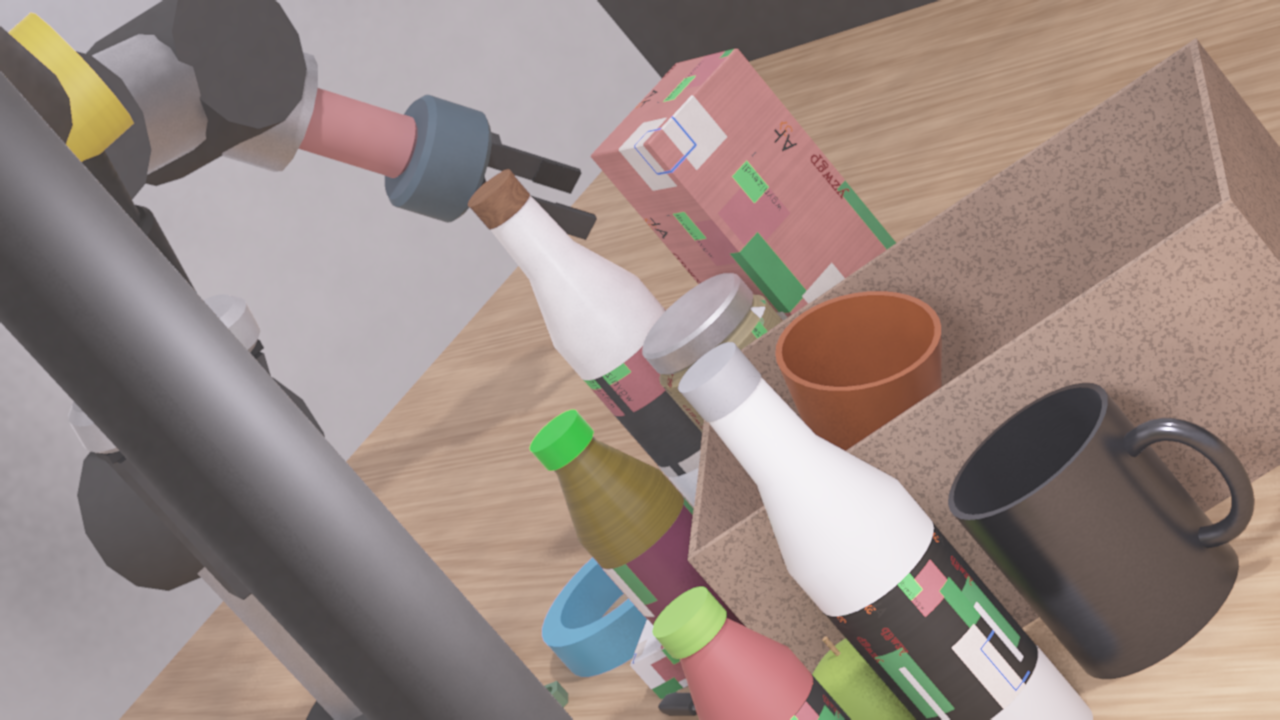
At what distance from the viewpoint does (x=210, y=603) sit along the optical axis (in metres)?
4.136

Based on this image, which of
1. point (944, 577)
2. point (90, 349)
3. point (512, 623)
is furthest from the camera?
point (512, 623)

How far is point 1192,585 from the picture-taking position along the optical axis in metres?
1.511

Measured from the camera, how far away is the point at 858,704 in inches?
61.25

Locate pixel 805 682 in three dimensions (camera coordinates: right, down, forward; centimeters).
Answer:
(7.1, 13.8, 150.6)

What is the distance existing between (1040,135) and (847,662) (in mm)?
630

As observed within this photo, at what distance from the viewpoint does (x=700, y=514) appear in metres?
1.661

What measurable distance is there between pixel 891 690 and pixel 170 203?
271.7cm

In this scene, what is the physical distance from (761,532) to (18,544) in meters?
2.539

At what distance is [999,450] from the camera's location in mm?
1564

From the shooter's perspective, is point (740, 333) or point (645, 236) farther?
point (645, 236)

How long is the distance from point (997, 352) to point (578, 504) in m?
0.255

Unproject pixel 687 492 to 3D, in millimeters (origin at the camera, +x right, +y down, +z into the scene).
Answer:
(26, 74, 1967)

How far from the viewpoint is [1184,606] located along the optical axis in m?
1.510

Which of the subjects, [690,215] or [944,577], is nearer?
[944,577]

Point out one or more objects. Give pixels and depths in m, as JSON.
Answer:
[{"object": "mug", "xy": [1103, 526], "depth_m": 1.494}, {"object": "cup", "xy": [860, 362], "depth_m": 1.703}]

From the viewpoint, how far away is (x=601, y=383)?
6.353 ft

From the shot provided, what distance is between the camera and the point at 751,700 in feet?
4.896
